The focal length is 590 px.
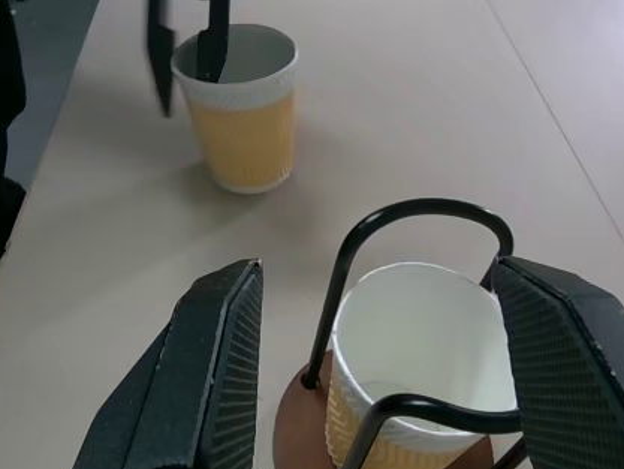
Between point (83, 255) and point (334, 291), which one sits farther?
point (83, 255)

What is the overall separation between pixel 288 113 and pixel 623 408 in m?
0.30

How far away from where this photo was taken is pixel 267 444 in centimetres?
28.2

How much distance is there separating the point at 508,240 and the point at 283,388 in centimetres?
13.7

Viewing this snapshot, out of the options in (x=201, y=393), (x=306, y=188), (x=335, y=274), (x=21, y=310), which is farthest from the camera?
(x=306, y=188)

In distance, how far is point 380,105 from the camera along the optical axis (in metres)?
0.47

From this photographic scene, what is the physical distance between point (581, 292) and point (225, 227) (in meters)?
0.30

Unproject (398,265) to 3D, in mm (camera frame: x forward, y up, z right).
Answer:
(227, -12, 33)

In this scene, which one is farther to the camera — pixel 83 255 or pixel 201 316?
pixel 83 255

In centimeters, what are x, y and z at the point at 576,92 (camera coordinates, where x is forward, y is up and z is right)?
(53.6, 13.1, 24.4)

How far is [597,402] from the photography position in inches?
2.60

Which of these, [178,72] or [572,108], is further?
[572,108]

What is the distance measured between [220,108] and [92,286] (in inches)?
4.77

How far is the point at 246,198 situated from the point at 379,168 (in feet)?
0.33

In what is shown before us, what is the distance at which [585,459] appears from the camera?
0.07m

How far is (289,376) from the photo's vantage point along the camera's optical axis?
1.000 ft

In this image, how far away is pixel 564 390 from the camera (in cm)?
7.4

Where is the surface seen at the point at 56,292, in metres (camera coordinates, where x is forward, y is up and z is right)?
(0.321, -0.032, -0.139)

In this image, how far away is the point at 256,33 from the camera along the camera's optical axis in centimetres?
35.8

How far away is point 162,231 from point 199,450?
1.013ft

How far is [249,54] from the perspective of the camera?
1.205 ft

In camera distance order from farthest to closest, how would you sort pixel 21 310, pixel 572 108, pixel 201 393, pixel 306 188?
pixel 572 108 > pixel 306 188 > pixel 21 310 > pixel 201 393

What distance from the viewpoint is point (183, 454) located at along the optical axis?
59 mm
